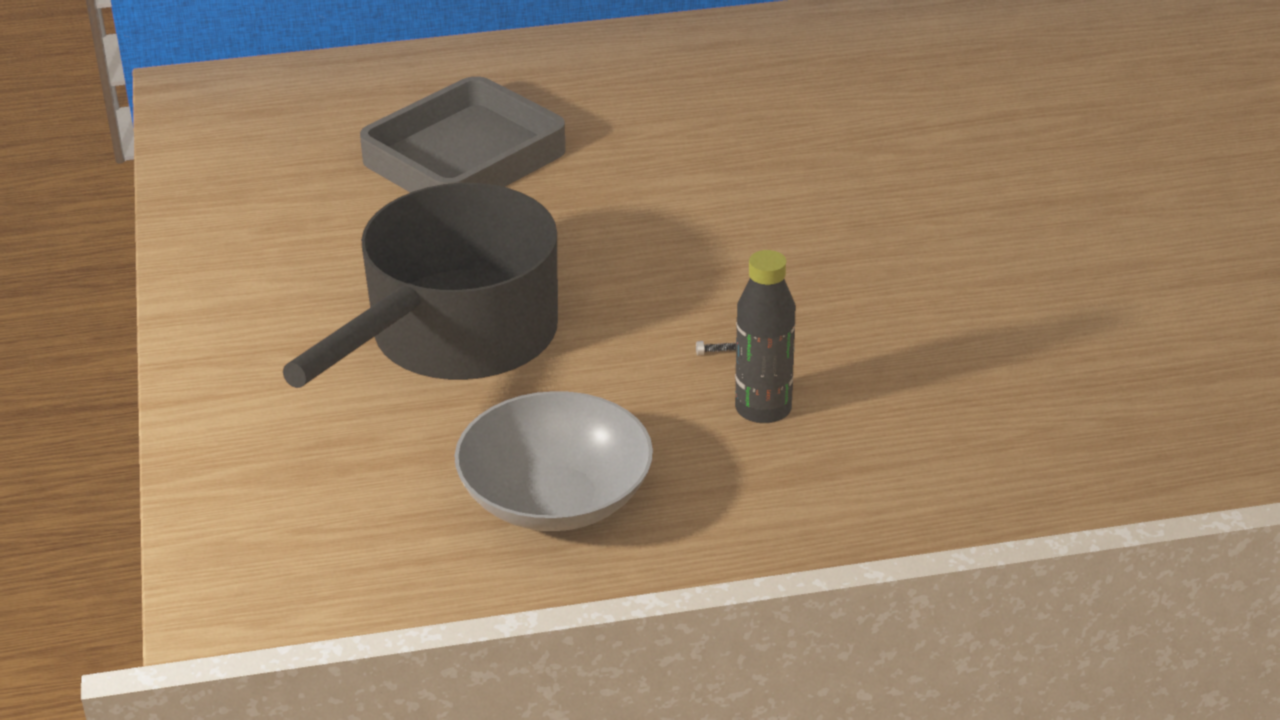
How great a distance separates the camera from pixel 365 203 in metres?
2.092

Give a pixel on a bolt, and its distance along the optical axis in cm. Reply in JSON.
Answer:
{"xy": [714, 347], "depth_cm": 188.8}

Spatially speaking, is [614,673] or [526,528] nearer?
[614,673]

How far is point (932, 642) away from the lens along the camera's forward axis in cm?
141.7

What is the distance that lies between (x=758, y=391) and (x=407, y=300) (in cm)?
30.2

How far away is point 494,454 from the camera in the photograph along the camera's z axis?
1.760m

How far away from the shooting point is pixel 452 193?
1.945m

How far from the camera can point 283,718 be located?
134.4 cm

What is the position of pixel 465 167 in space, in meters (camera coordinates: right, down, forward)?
(-0.172, -0.190, 2.136)

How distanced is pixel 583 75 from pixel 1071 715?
1029mm

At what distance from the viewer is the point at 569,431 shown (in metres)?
1.781

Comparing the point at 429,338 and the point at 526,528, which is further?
the point at 429,338

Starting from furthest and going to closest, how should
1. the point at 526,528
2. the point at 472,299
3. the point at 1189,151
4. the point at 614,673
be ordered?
the point at 1189,151
the point at 472,299
the point at 526,528
the point at 614,673

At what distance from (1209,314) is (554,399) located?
603 mm

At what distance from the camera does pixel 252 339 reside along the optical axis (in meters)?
1.918

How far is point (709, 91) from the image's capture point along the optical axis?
2.254 m

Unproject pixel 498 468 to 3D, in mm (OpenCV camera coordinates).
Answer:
(-115, 88, 1756)

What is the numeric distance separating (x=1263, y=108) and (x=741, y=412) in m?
0.743

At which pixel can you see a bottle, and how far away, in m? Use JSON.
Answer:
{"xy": [765, 341], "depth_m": 1.763}
